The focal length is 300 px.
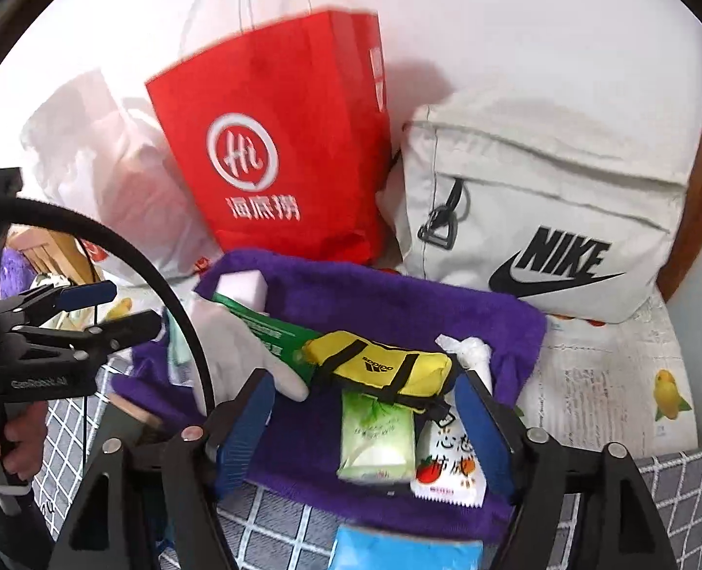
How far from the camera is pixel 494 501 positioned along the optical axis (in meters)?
0.14

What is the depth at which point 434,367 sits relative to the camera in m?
0.21

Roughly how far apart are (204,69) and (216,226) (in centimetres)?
20.7

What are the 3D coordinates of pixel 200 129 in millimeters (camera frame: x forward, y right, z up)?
(248, -153, 158)

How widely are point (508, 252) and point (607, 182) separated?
12.7 centimetres

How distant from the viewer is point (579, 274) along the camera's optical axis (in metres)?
0.22

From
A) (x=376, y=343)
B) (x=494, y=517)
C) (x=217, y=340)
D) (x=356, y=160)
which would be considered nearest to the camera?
(x=494, y=517)

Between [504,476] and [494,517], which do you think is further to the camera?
[494,517]

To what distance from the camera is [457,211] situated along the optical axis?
0.799 ft

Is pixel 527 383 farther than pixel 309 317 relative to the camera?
No

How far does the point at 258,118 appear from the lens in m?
0.23

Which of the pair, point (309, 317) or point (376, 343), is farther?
point (309, 317)

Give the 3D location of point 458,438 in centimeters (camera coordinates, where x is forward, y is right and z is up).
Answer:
(18.2, 7.4, -10.7)

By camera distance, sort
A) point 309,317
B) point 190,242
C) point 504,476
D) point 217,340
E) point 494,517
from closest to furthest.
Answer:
point 504,476, point 494,517, point 217,340, point 309,317, point 190,242

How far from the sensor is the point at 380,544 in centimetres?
12.0

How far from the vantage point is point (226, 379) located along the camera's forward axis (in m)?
0.22

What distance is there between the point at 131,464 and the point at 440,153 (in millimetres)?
279

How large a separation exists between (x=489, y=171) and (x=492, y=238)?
0.188 ft

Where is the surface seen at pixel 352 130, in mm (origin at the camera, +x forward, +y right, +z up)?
(225, 0, 127)

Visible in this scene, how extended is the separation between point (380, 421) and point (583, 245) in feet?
0.74

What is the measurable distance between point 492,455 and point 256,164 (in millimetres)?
288

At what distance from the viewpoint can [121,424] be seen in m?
0.18

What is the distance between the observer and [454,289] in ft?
0.88
